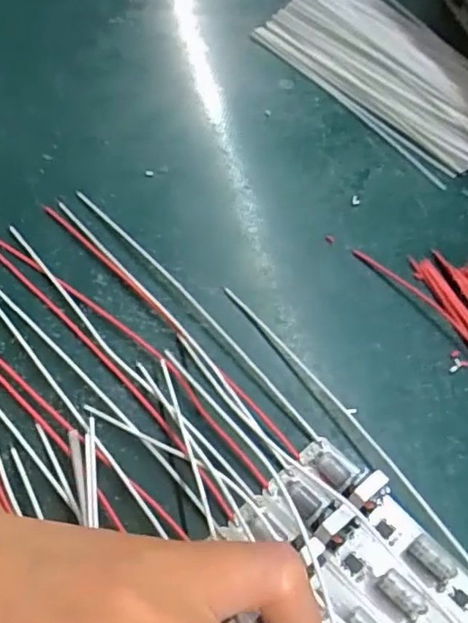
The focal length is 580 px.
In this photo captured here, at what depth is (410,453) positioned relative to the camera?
0.632 feet

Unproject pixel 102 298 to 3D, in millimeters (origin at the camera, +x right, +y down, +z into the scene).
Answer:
(-50, -5, 218)

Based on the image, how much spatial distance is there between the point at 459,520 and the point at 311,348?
0.075 meters

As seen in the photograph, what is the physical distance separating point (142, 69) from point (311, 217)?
0.398ft

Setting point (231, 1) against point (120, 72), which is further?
point (231, 1)

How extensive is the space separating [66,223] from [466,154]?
17.8cm

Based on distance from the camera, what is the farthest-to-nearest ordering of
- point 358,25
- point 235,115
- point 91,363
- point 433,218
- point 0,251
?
1. point 358,25
2. point 235,115
3. point 433,218
4. point 0,251
5. point 91,363

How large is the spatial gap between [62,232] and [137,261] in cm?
3.4

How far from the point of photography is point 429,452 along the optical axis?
19.4 cm

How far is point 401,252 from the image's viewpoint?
243 mm

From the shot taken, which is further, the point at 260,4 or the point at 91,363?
the point at 260,4

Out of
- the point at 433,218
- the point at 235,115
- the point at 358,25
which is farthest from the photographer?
the point at 358,25

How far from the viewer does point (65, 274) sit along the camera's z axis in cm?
22.4

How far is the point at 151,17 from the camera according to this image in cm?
31.7

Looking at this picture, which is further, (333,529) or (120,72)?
(120,72)

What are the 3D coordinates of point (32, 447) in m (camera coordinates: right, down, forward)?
(-0.065, 0.044, 0.183)

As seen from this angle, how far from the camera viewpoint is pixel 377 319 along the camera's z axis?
22.4cm

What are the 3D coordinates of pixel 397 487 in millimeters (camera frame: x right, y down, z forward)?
(51, 55, 181)

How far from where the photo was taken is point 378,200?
257 mm

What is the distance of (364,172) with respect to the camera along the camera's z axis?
0.266 metres

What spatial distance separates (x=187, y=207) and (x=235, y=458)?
112 mm

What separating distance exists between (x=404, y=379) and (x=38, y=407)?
0.127m

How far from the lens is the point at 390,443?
0.638 feet
